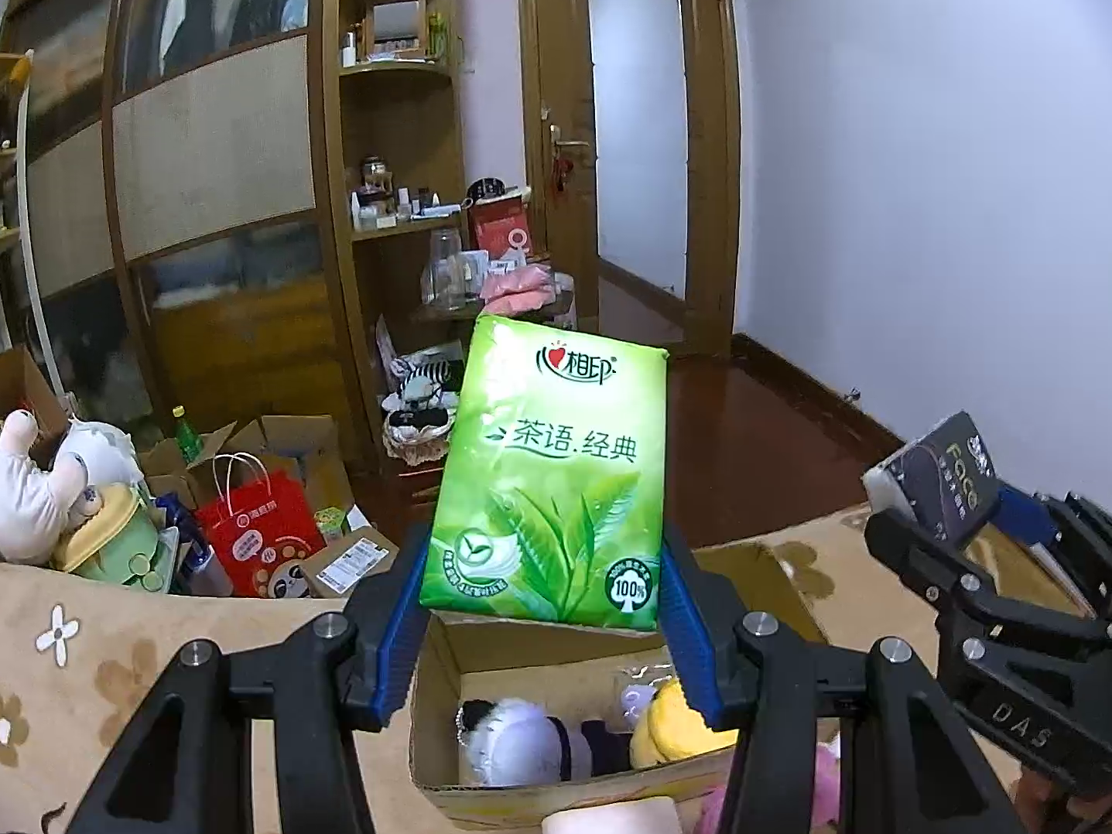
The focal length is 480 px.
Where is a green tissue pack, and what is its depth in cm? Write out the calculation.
Position in the image: (552, 470)
Endpoints: (447, 460), (664, 487)
Apparent span = √((664 - 447)² + (487 - 460)²) = 219 px
Real span ≈ 4.8 cm
Depth = focal length × real span / apparent span = 480 × 4.8 / 219 = 10.5 cm
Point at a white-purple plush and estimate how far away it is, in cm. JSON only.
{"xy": [507, 743], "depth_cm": 23.8}
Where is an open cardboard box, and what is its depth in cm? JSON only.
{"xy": [504, 794], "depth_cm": 17.8}
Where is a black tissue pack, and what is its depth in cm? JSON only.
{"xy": [931, 476], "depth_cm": 12.3}
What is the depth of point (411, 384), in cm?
125.2
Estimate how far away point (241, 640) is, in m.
0.35
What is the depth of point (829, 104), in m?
1.20
